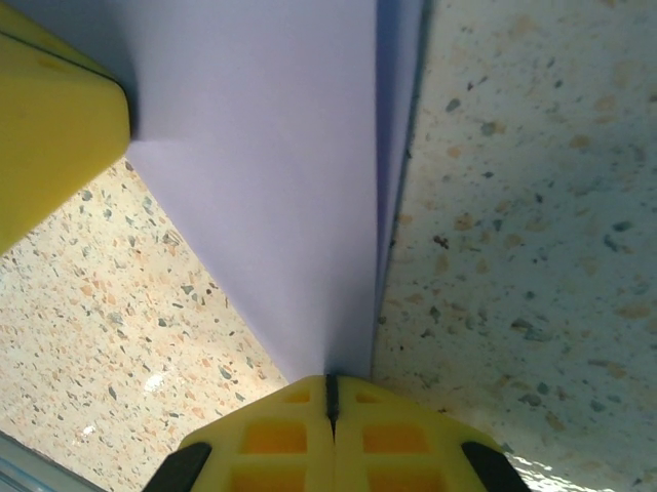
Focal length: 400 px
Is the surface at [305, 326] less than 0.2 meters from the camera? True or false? True.
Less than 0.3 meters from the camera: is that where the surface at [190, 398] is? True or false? True.
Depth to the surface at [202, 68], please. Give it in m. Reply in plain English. It's 0.075 meters away.
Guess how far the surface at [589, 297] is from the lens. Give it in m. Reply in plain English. Close to 0.063 meters.
